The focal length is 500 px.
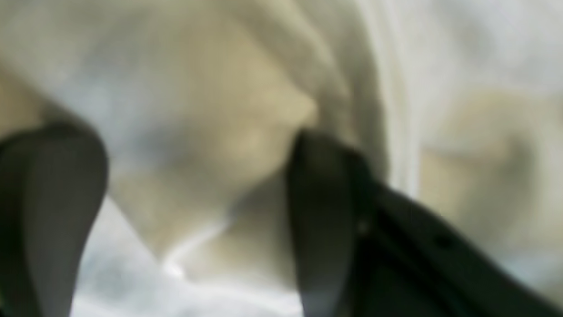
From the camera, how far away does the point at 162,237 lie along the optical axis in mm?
107

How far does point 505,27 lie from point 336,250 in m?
0.058

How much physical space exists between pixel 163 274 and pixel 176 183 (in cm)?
2.2

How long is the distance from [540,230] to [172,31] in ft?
0.301

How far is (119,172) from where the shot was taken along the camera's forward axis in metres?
0.103

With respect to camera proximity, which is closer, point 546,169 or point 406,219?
point 406,219

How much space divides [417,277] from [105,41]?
0.070 m

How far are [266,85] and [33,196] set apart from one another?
52 millimetres

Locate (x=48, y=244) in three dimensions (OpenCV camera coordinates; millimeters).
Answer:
(-39, 14, 77)

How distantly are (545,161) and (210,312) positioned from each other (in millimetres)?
80

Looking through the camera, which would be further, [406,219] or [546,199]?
[546,199]

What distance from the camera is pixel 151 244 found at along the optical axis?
107 mm

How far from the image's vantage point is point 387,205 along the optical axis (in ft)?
0.284

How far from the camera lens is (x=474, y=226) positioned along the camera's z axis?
0.120 meters

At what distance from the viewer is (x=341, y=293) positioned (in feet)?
0.282

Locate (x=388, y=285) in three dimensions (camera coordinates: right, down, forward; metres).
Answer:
(0.016, 0.020, 0.081)

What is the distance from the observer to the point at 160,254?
0.108m

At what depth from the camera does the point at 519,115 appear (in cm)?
11.9

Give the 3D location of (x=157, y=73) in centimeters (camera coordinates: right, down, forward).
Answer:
(-2.5, -1.7, 9.9)

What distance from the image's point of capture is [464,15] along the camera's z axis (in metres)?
0.110
